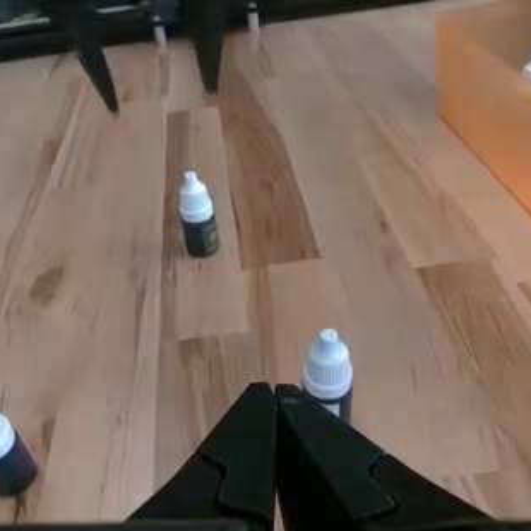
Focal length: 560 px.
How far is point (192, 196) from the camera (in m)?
0.295
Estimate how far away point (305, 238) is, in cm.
31.7
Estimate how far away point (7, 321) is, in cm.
29.4
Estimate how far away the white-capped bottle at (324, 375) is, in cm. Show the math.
Actual span ≈ 1.7 cm
Edge pixels: (304, 375), (352, 375)
Span in pixels = 352 - 304 = 48 px
Depth = focal length × actual span / span in pixels = 560 × 1.7 / 48 = 19.8 cm
